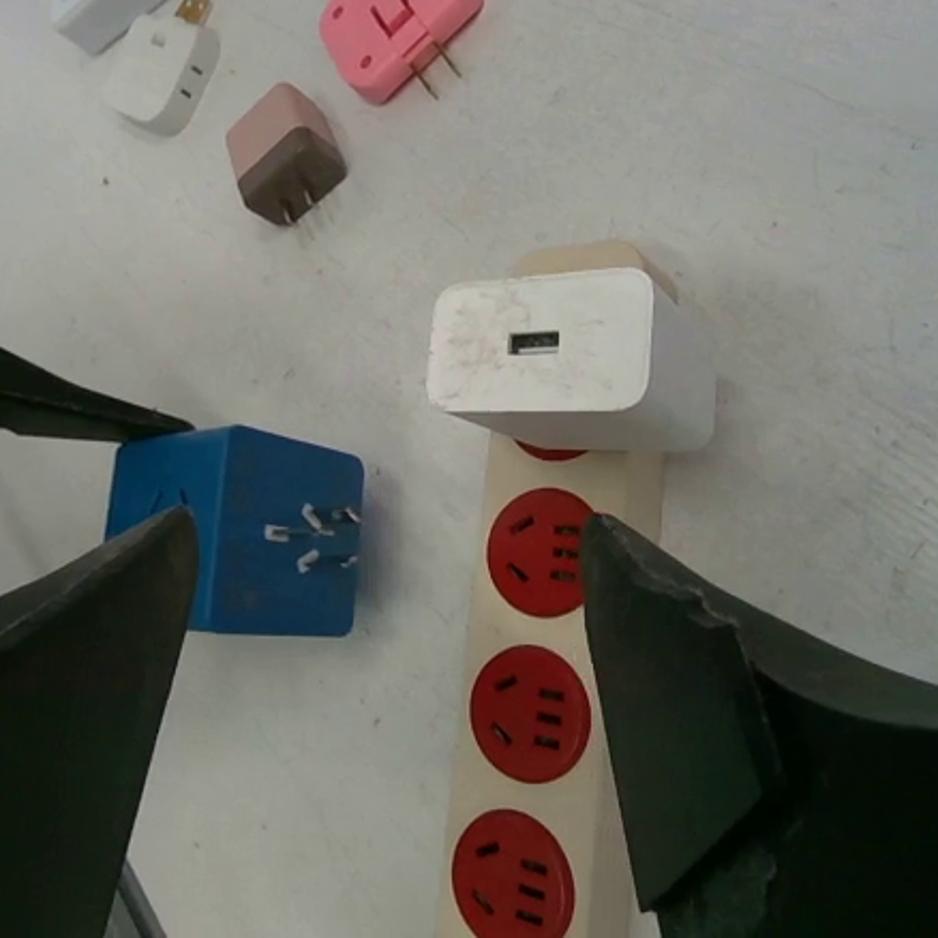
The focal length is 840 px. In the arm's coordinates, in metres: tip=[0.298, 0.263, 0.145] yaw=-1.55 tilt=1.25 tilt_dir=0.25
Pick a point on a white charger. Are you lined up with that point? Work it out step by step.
White charger: pixel (585, 358)
Where the gripper would land if lowered straight down: (641, 594)
Offset right in the picture: about 0.024 m (measured in the arm's xy plane; from this camera angle, the point appears left of the landing spot)
Offset up in the picture: about 0.041 m
Picture right, in the arm's axes = (cos(yaw), sin(yaw)) = (cos(-1.55), sin(-1.55)) = (0.021, -1.000)
Picture up, in the arm's axes = (-sin(yaw), cos(yaw)) = (1.000, 0.021)
Move = offset right * picture right + offset up * picture up = 0.024 * (0.021, -1.000) + 0.041 * (1.000, 0.021) = (0.042, -0.023) m
Goal = tip + move = (0.298, 0.263) + (0.042, -0.023) = (0.340, 0.240) m
Length of the move = sqrt(0.042^2 + (-0.023)^2) = 0.048 m
Lined up (within 0.02 m)? 0.048 >= 0.02, so no
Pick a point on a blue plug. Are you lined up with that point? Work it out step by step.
Blue plug: pixel (273, 500)
Where the gripper would land if lowered straight down: (641, 594)
Offset right in the picture: about -0.085 m
Offset up in the picture: about 0.026 m
Picture right, in the arm's axes = (cos(yaw), sin(yaw)) = (cos(-1.55), sin(-1.55)) = (0.021, -1.000)
Picture up, in the arm's axes = (-sin(yaw), cos(yaw)) = (1.000, 0.021)
Move = offset right * picture right + offset up * picture up = -0.085 * (0.021, -1.000) + 0.026 * (1.000, 0.021) = (0.024, 0.086) m
Goal = tip + move = (0.298, 0.263) + (0.024, 0.086) = (0.322, 0.349) m
Length of the move = sqrt(0.024^2 + 0.086^2) = 0.089 m
Lined up (within 0.02 m)? 0.089 >= 0.02, so no
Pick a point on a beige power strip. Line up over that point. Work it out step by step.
Beige power strip: pixel (515, 883)
Where the gripper would land if lowered straight down: (641, 594)
Offset right in the picture: about -0.030 m
Offset up in the picture: about -0.078 m
Picture right, in the arm's axes = (cos(yaw), sin(yaw)) = (cos(-1.55), sin(-1.55)) = (0.021, -1.000)
Picture up, in the arm's axes = (-sin(yaw), cos(yaw)) = (1.000, 0.021)
Move = offset right * picture right + offset up * picture up = -0.030 * (0.021, -1.000) + (-0.078) * (1.000, 0.021) = (-0.079, 0.028) m
Goal = tip + move = (0.298, 0.263) + (-0.079, 0.028) = (0.219, 0.291) m
Length of the move = sqrt((-0.079)^2 + 0.028^2) = 0.084 m
Lined up to begin with (within 0.02 m)? 0.084 >= 0.02, so no
